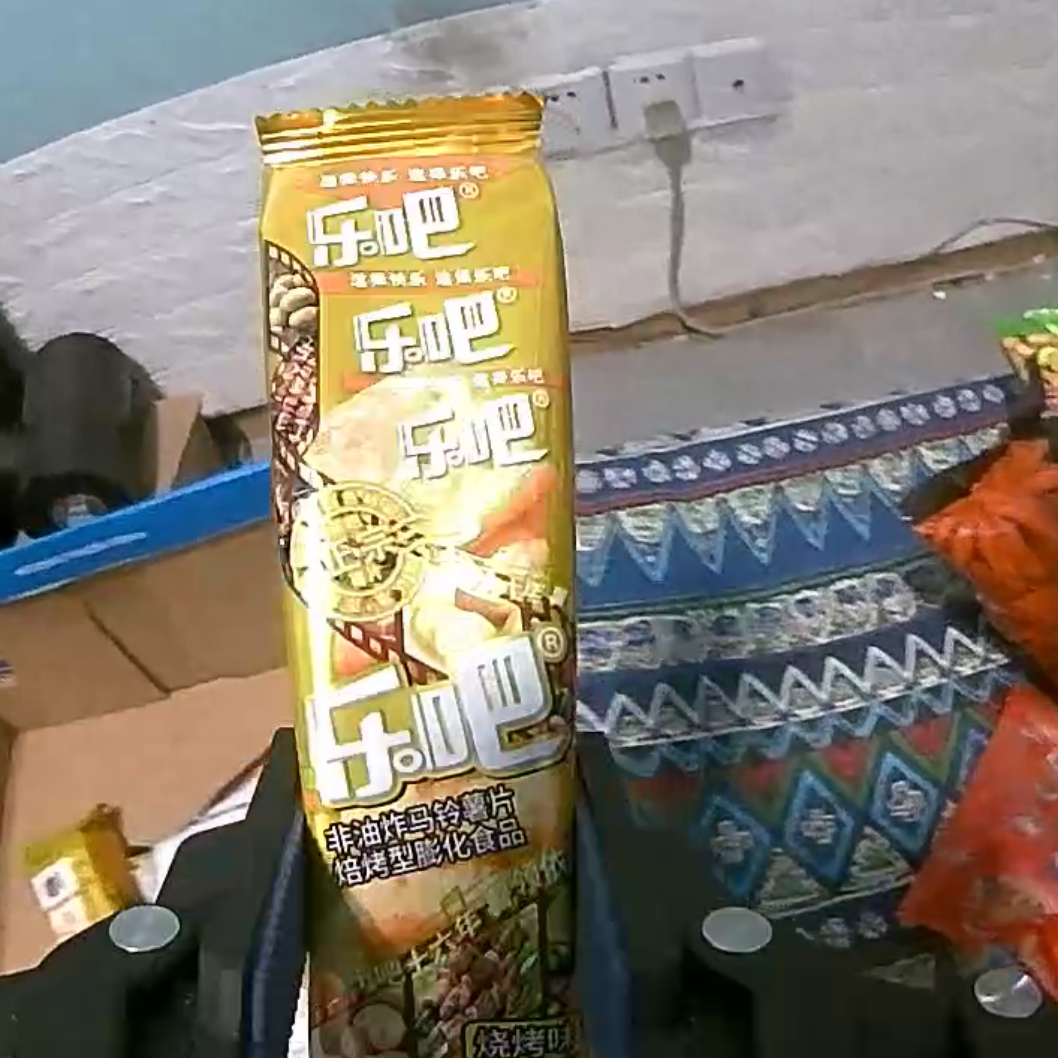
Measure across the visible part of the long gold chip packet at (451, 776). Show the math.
Physical span: about 3.3 cm
Opposite edges: (297, 782), (579, 772)
Apparent span = sqrt((579 - 297)^2 + (782 - 772)^2) = 282 px
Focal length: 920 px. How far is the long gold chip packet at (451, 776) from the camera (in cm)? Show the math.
Distance = focal length * physical span / apparent span = 920 * 3.3 / 282 = 10.8 cm
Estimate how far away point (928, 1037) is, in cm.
6.3
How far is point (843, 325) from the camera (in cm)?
96.0
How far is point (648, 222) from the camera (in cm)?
91.2
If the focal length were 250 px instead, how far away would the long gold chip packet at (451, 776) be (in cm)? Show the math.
Distance = focal length * physical span / apparent span = 250 * 3.3 / 282 = 2.9 cm
